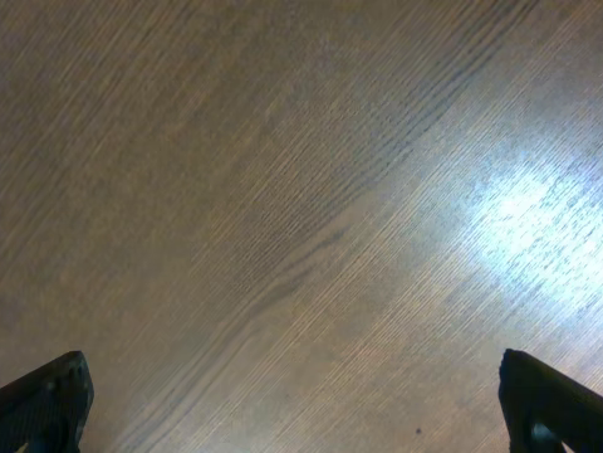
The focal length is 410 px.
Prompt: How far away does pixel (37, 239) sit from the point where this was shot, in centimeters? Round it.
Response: It's roughly 28 cm from the lens.

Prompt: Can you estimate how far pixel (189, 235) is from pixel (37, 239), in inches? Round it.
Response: 4 in

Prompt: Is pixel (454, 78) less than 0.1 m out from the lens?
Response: No

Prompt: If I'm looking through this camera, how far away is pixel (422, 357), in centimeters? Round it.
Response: It's 33 cm away.

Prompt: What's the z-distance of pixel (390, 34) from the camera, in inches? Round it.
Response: 11 in.

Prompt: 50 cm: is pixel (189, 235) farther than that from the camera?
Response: No

